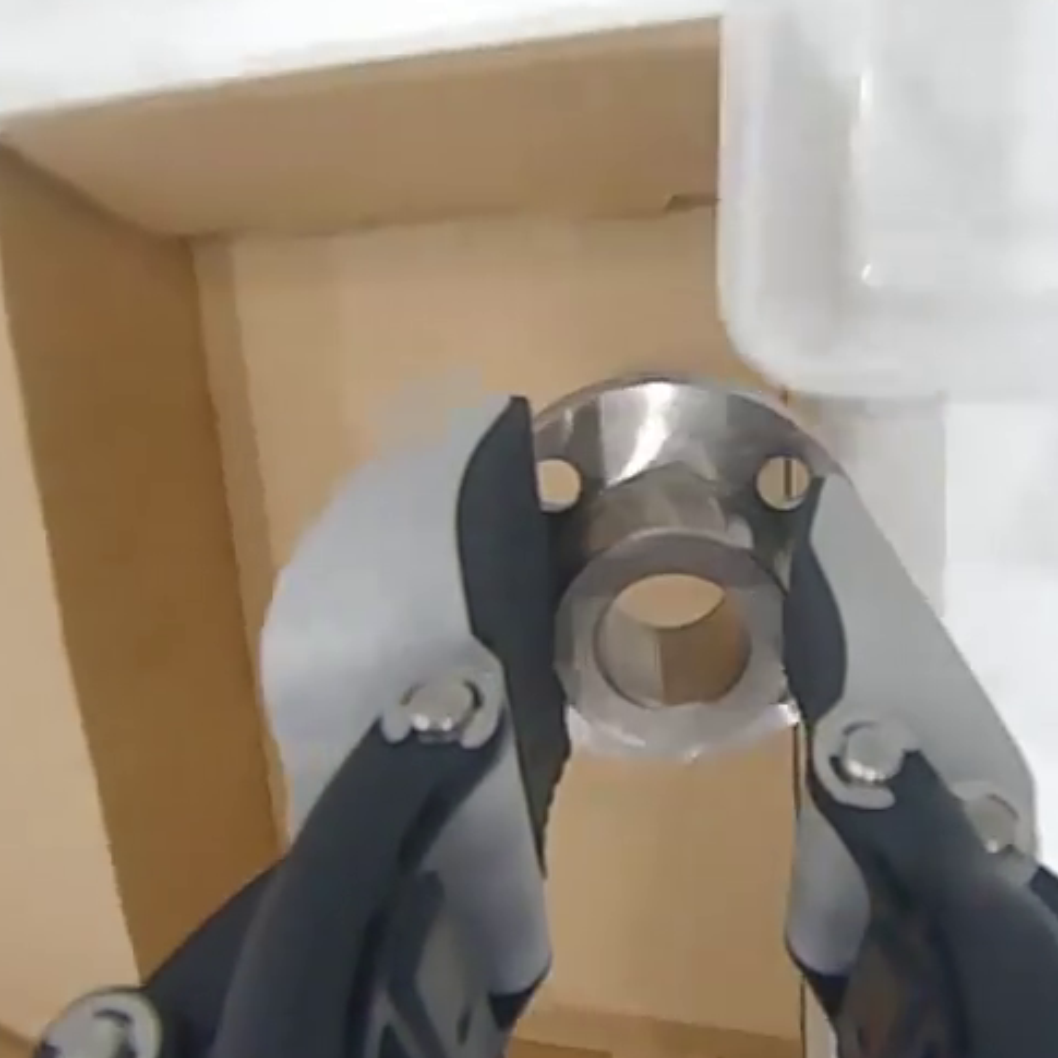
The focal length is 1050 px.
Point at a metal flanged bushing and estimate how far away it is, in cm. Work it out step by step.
Position in the image: (675, 491)
Edge pixels: (677, 381), (713, 750)
Size in the image = √((713 − 677)² + (750 − 381)²) = 371 px
Actual size ≈ 4.8 cm
Distance = focal length × actual size / size in the image = 1050 × 4.8 / 371 = 13.6 cm
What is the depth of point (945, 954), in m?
0.074
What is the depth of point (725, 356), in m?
0.294
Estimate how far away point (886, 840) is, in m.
0.085
